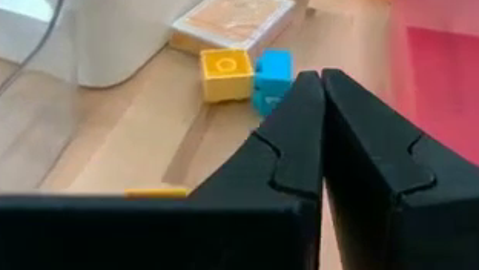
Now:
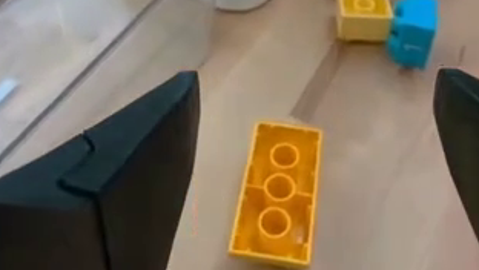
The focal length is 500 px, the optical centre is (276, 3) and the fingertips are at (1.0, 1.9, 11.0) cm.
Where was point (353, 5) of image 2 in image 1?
[216, 67]
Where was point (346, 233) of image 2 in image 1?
out of view
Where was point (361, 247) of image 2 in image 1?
out of view
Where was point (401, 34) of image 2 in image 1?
[262, 88]
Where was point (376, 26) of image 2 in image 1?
[240, 85]
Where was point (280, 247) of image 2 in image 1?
out of view
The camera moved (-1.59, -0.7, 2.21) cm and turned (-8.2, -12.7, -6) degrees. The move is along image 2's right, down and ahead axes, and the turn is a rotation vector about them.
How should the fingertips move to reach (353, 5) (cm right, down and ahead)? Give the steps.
Same point in image 1: (216, 67)
Lens distortion: small
Without the rotation = (216, 67) rotated by (8.2, 12.7, 6) degrees = (325, -6)
Disparity in x = 325 − 353 = -28 px
Pixels from centre = 325 − 276 = 49 px
Depth = (focal length × move right − pixels from centre × move ahead) ÷ disparity = (500 × (-1.59) − 49 × 2.21) ÷ (-28) = (-795 − 108.29) ÷ (-28) = -903.29 ÷ (-28) = 32.3 cm
Right of the camera = (x − centre x) × depth ÷ focal length = (353 − 276) × 32.3 ÷ 500 = 5.0 cm
Down from the camera = (y − centre y) × depth ÷ focal length = (5 − 3) × 32.3 ÷ 500 = 0.1 cm
From the fingertips = (right, down, depth) − fingertips = (5.0, 0.1, 32.3) − (1.0, 1.9, 11.0) = (4.0, -1.8, 21.3) cm
Would the fingertips close on that exact spot? no
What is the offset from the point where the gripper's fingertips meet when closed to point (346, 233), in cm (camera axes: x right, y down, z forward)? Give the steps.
Same point in image 1: out of view, so can't triangulate
Estimated depth ≈ 22.3 cm
Right of the camera = (x − centre x) × depth ÷ focal length = (346 − 276) × 22.3 ÷ 500 = 3.1 cm
Down from the camera = (y − centre y) × depth ÷ focal length = (233 − 3) × 22.3 ÷ 500 = 10.3 cm
From the fingertips = (right, down, depth) − fingertips = (3.1, 10.3, 22.3) − (1.0, 1.9, 11.0) = (2.1, 8.4, 11.3) cm
Would the fingertips close on that exact spot? no
